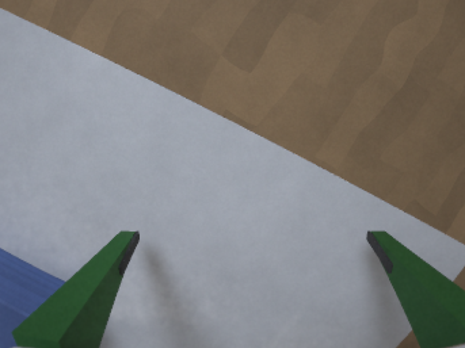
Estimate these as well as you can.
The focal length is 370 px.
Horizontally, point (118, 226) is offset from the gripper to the left.
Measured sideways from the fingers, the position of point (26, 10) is 4.2 in to the left.
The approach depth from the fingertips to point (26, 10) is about 0.6 in.
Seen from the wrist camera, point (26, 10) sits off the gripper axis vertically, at 4.1 in up.
